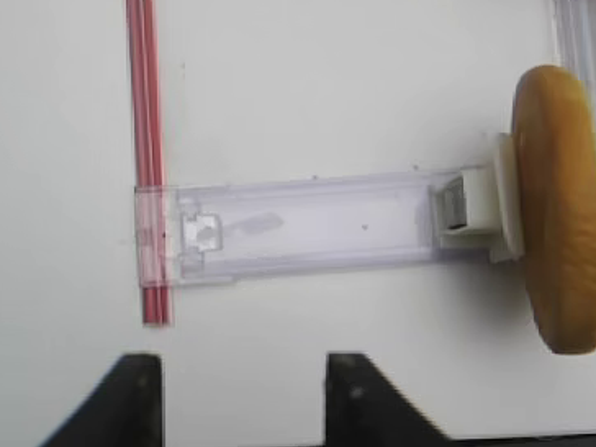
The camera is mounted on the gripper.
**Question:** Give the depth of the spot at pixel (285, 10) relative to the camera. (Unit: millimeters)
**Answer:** Approx. 318 millimeters

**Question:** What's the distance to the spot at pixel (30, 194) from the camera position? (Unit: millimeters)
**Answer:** Approx. 307 millimeters

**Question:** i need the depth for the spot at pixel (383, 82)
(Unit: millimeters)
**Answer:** Approx. 316 millimeters

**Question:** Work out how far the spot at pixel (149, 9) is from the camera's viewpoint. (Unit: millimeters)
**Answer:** Approx. 316 millimeters

